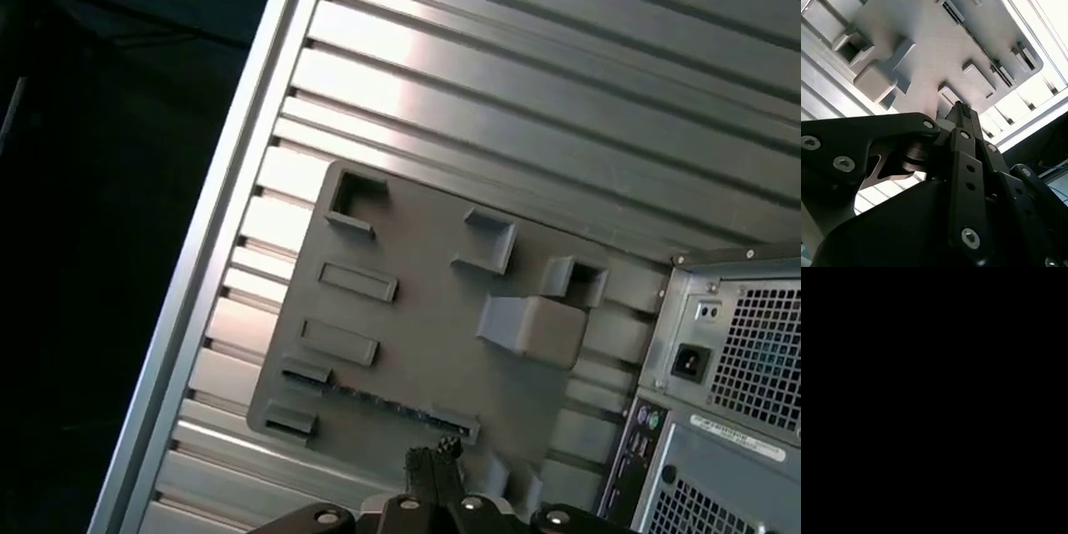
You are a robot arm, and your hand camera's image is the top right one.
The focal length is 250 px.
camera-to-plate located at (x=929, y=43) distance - 33.0 centimeters.
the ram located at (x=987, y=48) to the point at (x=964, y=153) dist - 26.2 centimeters.
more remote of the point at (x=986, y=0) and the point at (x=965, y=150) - The point at (x=986, y=0).
